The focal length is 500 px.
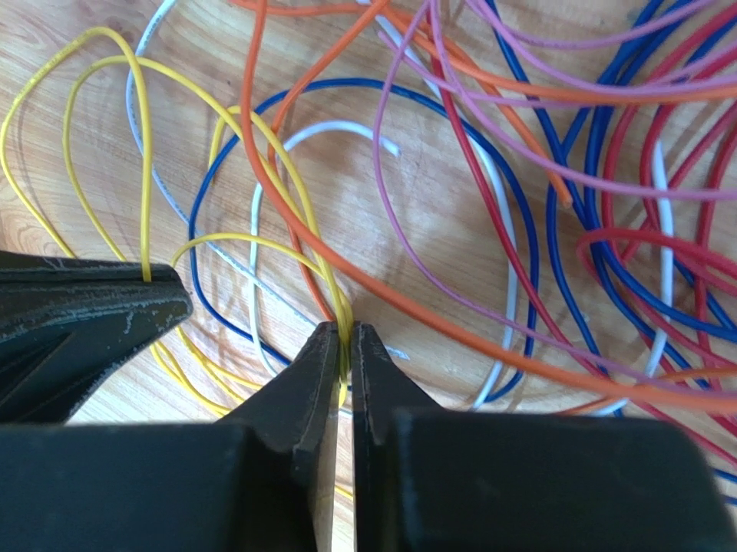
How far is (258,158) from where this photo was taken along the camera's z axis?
12.1 cm

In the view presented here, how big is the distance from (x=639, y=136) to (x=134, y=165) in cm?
14.3

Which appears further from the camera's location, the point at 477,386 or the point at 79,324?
the point at 477,386

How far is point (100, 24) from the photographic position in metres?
0.14

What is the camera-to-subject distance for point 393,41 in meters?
0.11

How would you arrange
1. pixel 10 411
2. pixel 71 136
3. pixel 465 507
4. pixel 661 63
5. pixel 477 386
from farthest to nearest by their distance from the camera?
1. pixel 71 136
2. pixel 477 386
3. pixel 10 411
4. pixel 661 63
5. pixel 465 507

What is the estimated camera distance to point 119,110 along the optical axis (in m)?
0.15

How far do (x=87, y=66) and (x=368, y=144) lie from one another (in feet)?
0.31

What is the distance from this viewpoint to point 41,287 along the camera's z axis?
0.346 ft

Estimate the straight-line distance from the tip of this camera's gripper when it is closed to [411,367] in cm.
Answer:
2.4

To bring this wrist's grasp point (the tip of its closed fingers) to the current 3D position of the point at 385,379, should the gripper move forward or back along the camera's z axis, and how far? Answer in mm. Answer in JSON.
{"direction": "back", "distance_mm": 53}

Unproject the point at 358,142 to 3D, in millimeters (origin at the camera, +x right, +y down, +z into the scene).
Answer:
(-3, -33, 123)

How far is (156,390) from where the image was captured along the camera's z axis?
0.715 feet

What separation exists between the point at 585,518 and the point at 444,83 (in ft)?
0.30

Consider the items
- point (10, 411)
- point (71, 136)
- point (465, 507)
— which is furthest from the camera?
point (71, 136)

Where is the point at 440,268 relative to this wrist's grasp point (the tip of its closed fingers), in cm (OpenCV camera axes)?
(2.7, -1.9, -1.9)

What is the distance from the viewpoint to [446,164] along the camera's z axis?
116mm

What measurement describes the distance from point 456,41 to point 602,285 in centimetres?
6.1

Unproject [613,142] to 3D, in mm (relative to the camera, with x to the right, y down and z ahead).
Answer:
(47, -26, 96)

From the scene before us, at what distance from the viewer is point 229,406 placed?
0.20 m

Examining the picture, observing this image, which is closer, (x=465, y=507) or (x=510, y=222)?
(x=465, y=507)

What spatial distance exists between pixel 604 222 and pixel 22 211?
0.21 m

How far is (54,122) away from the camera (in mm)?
164

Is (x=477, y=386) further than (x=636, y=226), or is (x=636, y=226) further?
(x=477, y=386)

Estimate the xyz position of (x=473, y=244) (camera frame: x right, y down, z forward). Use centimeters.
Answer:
(2.6, -0.8, 12.3)

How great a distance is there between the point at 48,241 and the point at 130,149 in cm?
7.6

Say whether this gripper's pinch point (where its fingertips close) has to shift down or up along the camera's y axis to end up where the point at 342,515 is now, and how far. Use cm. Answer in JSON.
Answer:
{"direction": "down", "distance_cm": 7.9}
